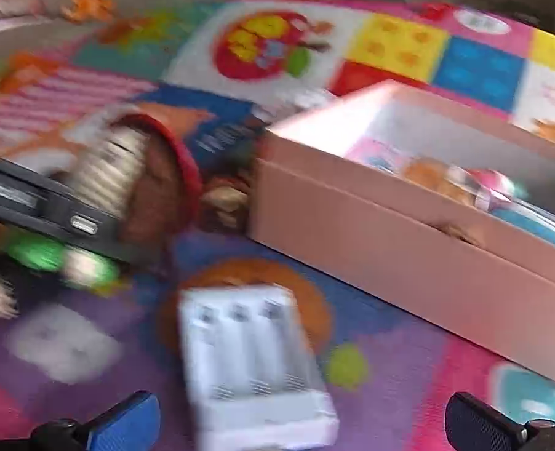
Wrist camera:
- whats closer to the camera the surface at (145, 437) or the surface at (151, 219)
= surface at (145, 437)
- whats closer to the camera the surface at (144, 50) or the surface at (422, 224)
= surface at (422, 224)
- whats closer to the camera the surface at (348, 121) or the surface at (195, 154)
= surface at (348, 121)
